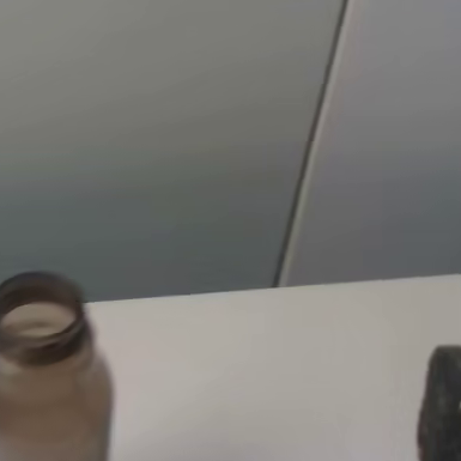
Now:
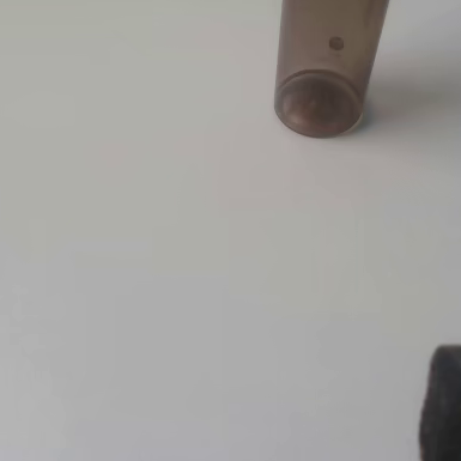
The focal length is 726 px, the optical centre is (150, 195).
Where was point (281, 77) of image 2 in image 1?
out of view
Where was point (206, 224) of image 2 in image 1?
out of view
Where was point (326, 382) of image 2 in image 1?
out of view
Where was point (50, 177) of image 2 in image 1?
out of view
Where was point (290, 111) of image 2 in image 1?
out of view
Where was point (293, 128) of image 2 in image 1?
out of view
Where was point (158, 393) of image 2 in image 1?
out of view
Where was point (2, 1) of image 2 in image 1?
out of view
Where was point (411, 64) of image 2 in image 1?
[138, 457]
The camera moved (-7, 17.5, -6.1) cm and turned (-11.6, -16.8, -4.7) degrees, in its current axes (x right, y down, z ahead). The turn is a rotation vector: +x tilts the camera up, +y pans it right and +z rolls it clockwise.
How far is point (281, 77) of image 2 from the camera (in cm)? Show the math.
Same point in image 1: out of view, so can't triangulate
Depth by eye ~ 48.8 cm
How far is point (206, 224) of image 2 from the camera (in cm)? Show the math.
Same point in image 1: out of view, so can't triangulate
Depth by eye ~ 45.4 cm
